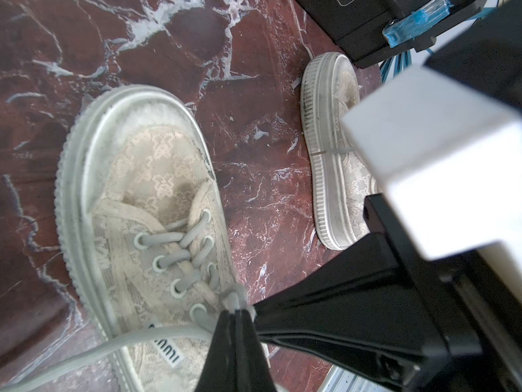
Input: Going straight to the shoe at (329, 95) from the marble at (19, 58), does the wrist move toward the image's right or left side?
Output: right
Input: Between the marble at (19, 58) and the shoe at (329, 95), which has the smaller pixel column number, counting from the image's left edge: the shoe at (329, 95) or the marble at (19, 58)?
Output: the marble
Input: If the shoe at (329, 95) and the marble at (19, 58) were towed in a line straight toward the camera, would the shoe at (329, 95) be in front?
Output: no
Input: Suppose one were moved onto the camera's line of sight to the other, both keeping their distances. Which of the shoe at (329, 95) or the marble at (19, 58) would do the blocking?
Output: the marble
